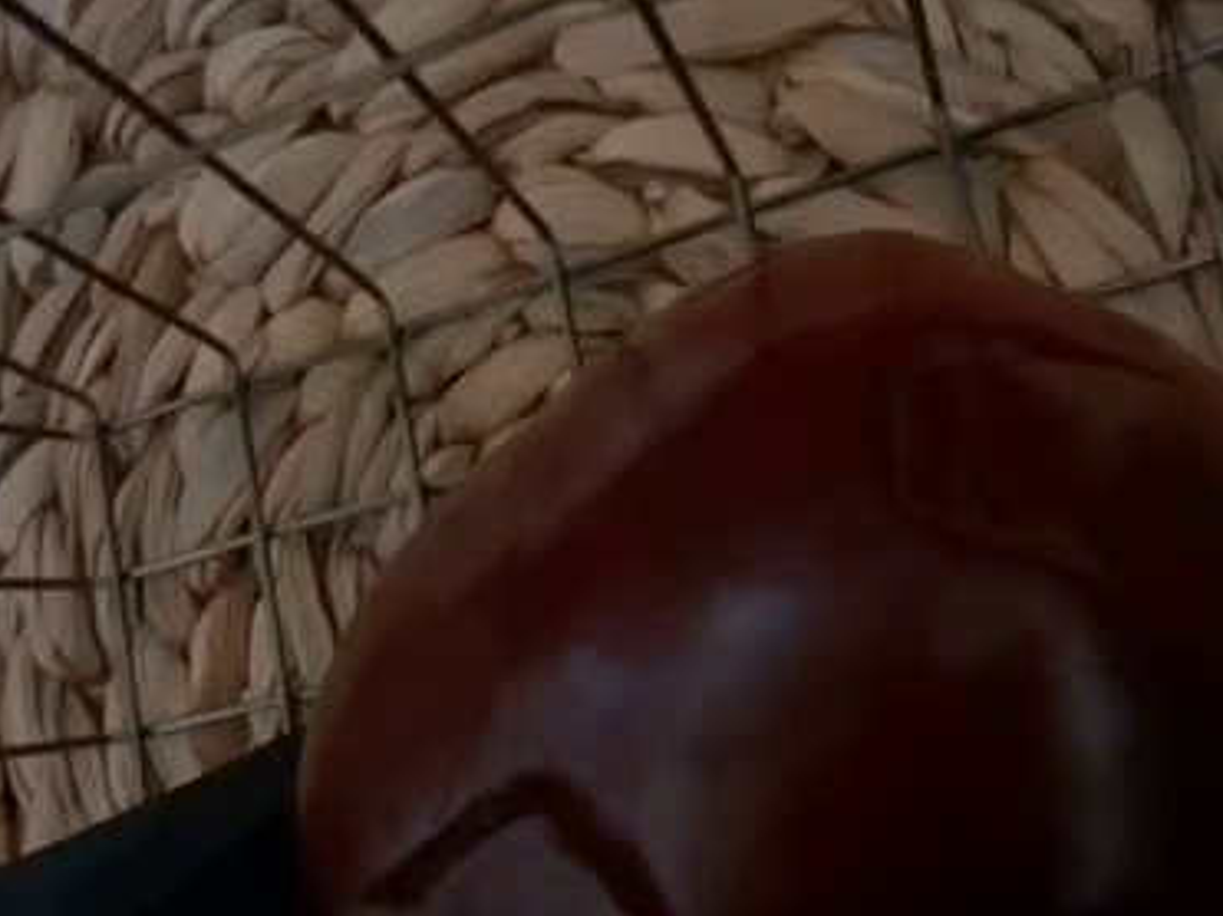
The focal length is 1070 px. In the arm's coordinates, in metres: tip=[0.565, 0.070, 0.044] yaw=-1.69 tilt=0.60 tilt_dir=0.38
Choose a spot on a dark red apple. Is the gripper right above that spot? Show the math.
Dark red apple: pixel (921, 703)
Going straight down, the gripper lands at: (860, 733)
Offset right in the picture: about 0.015 m
Offset up in the picture: about 0.002 m
Picture right, in the arm's axes = (cos(yaw), sin(yaw)) = (cos(-1.69), sin(-1.69)) = (-0.119, -0.993)
Picture up, in the arm's axes = (-sin(yaw), cos(yaw)) = (0.993, -0.119)
Move = offset right * picture right + offset up * picture up = 0.015 * (-0.119, -0.993) + 0.002 * (0.993, -0.119) = (0.000, -0.015) m
Goal = tip + move = (0.565, 0.070) + (0.000, -0.015) = (0.565, 0.055) m
Distance to move = sqrt(0.000^2 + (-0.015)^2) = 0.015 m
Lined up (within 0.02 m)? 0.015 < 0.02, so yes
